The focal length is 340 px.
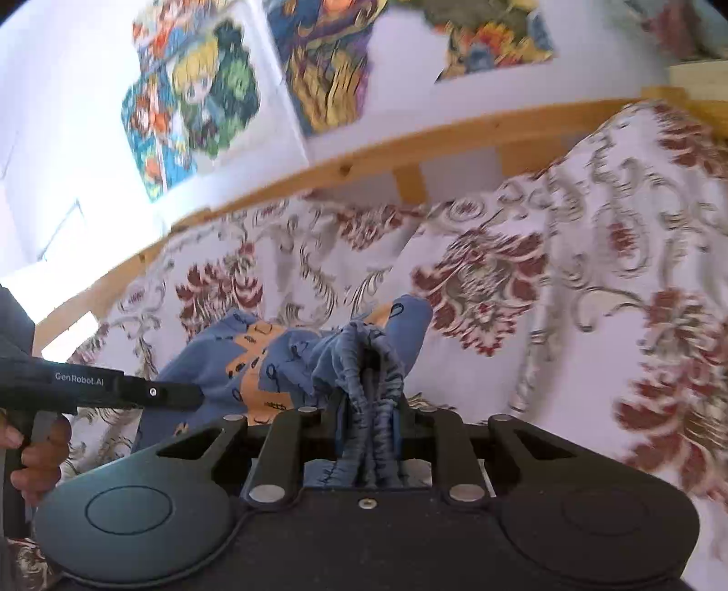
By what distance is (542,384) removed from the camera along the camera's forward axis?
0.218 m

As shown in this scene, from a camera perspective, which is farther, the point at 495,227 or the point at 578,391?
the point at 495,227

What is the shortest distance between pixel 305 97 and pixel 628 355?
2.261 ft

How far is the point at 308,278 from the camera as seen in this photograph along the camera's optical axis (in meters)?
0.491

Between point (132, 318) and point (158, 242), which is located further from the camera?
point (158, 242)

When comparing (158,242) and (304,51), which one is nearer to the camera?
(304,51)

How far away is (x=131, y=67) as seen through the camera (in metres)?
0.605

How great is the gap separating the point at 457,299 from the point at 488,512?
0.293 m

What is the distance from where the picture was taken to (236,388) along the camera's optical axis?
18.8 cm

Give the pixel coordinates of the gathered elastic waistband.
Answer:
[371, 364]

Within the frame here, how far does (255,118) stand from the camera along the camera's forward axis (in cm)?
63.0

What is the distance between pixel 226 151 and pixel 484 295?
0.688 m

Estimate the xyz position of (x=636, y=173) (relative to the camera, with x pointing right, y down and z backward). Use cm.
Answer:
(29.0, -15.2, -26.1)

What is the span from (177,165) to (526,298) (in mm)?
882

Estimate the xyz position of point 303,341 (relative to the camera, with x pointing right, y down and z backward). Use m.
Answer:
(-0.035, 0.014, -0.178)

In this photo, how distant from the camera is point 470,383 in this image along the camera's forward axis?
0.881 ft

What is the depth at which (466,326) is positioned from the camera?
1.024 ft

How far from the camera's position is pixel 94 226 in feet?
3.173
